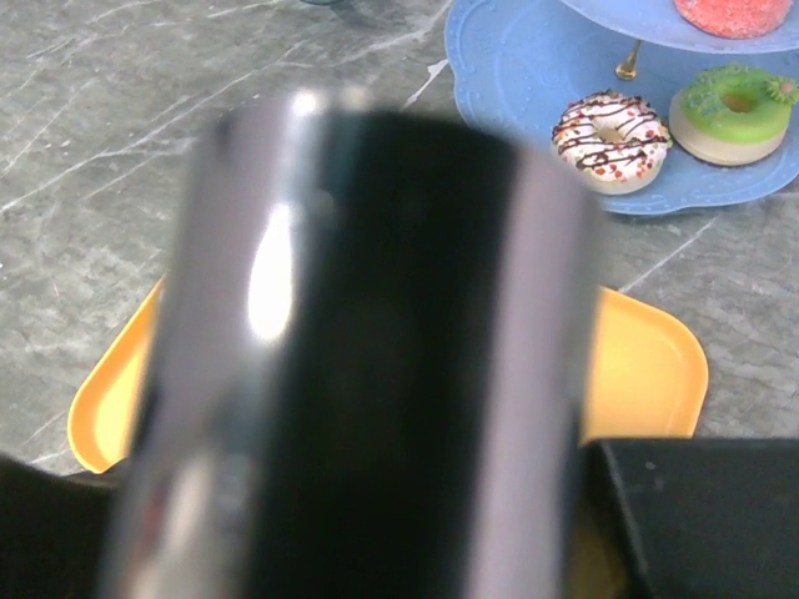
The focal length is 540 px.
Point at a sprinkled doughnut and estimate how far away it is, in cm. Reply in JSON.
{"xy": [613, 142], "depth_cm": 32.8}
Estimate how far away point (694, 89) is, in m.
0.339
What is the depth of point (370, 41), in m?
0.419
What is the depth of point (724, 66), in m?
0.341
